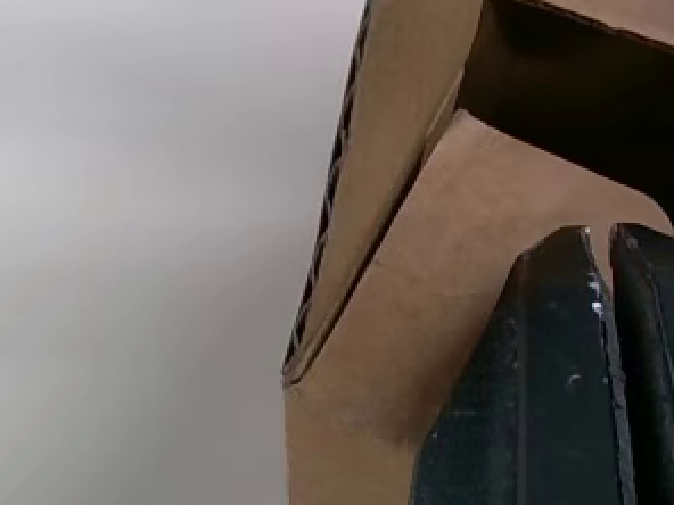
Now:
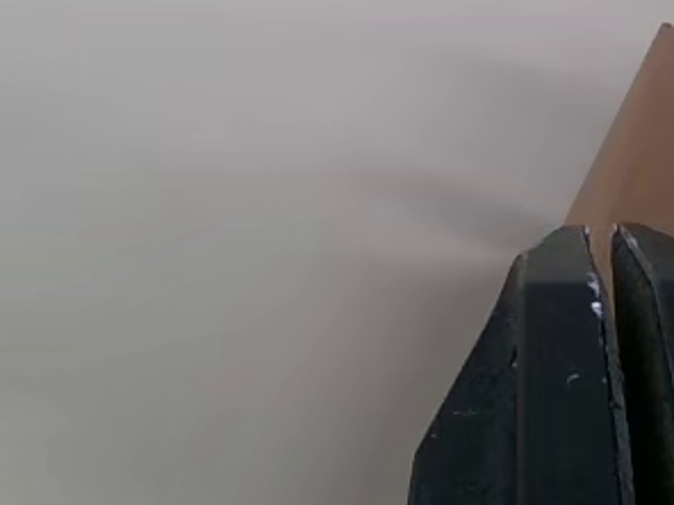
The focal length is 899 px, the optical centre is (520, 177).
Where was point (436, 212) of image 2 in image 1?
hidden
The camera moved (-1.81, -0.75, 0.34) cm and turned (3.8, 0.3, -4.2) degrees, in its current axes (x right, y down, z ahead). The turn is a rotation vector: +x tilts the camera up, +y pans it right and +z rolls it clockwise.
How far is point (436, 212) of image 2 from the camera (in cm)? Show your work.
Same point in image 1: hidden, so can't triangulate
Estimated depth: about 19.7 cm
